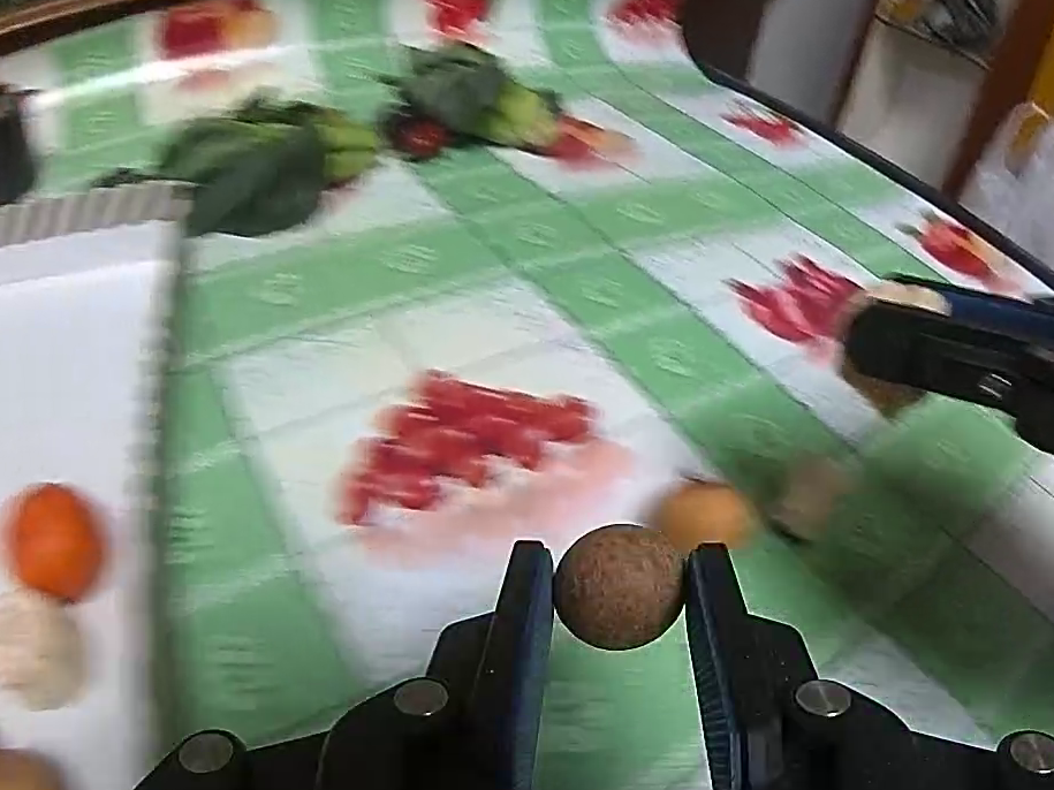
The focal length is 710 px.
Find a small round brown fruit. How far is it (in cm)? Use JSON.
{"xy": [621, 574], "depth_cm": 11.6}
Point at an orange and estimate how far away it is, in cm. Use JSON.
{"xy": [51, 528], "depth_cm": 13.9}
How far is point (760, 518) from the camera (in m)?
0.233
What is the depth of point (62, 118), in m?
0.344
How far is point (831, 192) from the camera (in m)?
0.472
